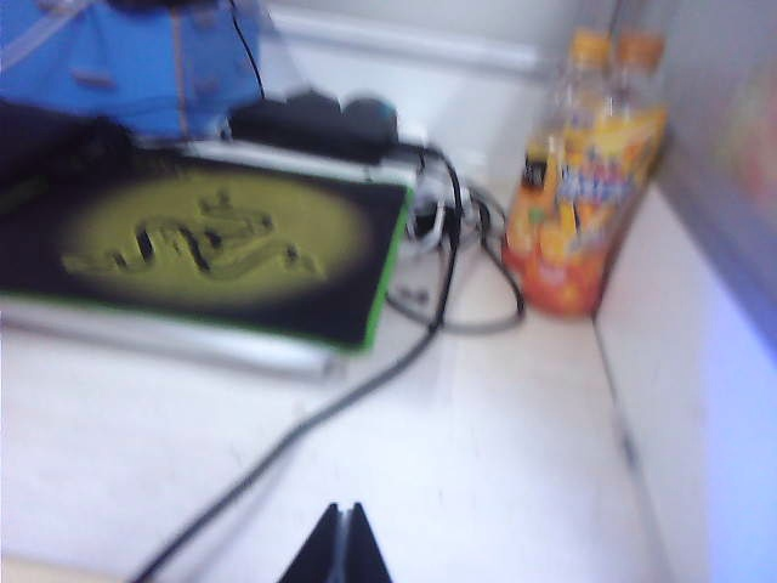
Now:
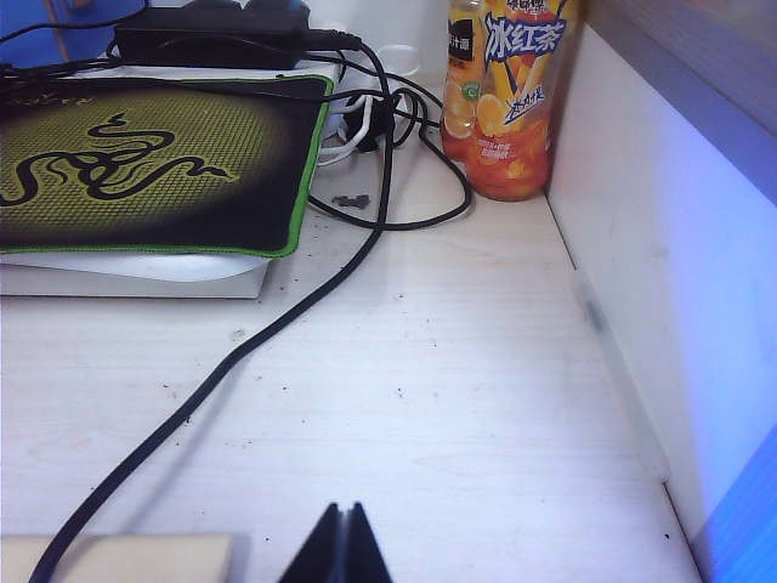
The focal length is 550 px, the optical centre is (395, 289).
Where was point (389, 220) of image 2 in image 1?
[445, 320]
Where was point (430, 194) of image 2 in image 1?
[485, 300]
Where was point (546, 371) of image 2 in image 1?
[578, 496]
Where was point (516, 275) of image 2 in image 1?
[558, 395]
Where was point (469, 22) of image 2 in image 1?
[545, 163]
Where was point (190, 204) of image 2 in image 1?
[282, 293]
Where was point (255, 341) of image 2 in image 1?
[315, 422]
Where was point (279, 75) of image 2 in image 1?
[368, 179]
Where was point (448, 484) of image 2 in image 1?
out of view
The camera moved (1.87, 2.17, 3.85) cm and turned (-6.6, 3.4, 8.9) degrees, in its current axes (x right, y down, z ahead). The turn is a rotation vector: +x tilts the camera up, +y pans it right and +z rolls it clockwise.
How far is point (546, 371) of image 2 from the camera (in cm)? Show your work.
Same point in image 1: (578, 496)
Lens distortion: small
With the camera's turn undone = (578, 496) rotated by (6.6, -3.4, -8.9) degrees = (561, 397)
Disparity in y = 397 - 371 = 26 px
Pixels from centre = 397 - 289 = 108 px
Depth = (focal length · move down - pixels from centre · move ahead) / disparity = (550 · 2.17 - 108 · 3.85) / 26 = (1193.5 - 415.8) / 26 = 777.7 / 26 = 29.9 cm
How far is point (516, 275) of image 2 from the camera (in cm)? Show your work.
Same point in image 1: (558, 395)
Lens distortion: small
With the camera's turn undone = (558, 395) rotated by (6.6, -3.4, -8.9) degrees = (530, 306)
Disparity in y = 306 - 275 = 31 px
Pixels from centre = 306 - 289 = 17 px
Depth = (focal length · move down - pixels from centre · move ahead) / disparity = (550 · 2.17 - 17 · 3.85) / 31 = (1193.5 - 65.45) / 31 = 1128.05 / 31 = 36.4 cm
